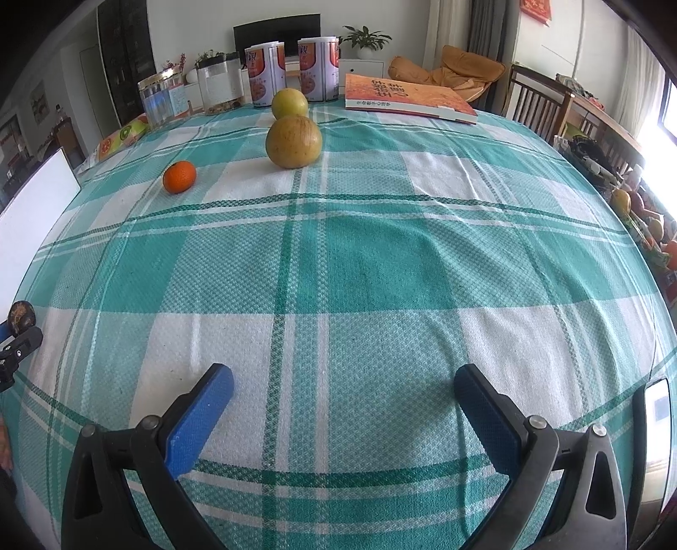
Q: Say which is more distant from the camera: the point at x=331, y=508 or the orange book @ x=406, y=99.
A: It's the orange book @ x=406, y=99.
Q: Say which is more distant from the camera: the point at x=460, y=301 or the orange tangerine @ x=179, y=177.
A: It's the orange tangerine @ x=179, y=177.
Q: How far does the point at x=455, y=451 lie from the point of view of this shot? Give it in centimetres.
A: Around 9.0 cm.
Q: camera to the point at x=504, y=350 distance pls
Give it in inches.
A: Close to 4.6 in.
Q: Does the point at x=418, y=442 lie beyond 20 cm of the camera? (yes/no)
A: No
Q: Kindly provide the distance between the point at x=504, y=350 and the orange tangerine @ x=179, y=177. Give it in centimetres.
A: I'd say 28.1 cm.
